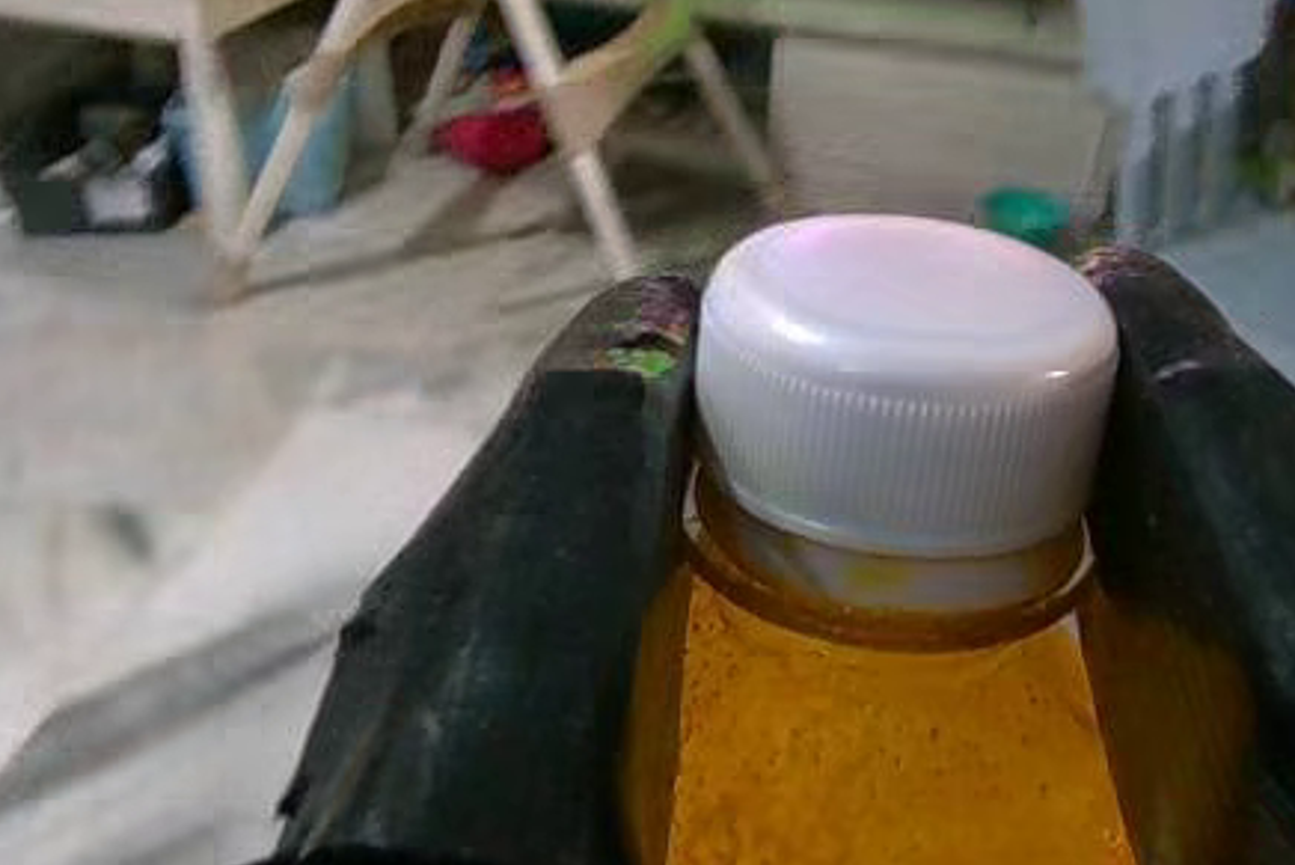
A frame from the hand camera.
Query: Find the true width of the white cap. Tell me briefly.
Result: I'd say 26 mm.
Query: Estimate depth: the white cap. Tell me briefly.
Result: 72 mm from the camera.
